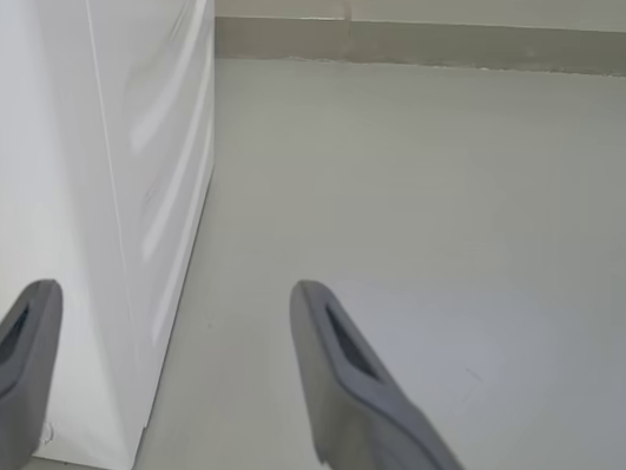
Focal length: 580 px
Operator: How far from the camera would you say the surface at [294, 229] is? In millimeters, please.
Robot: 662 mm
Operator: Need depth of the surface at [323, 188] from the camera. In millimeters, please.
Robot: 718 mm
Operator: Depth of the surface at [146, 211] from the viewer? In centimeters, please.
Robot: 36.3 cm
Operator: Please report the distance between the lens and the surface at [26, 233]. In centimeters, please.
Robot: 24.4 cm
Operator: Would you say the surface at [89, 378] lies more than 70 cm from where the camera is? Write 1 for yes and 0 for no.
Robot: 0
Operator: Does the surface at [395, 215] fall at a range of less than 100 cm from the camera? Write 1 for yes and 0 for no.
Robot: 1
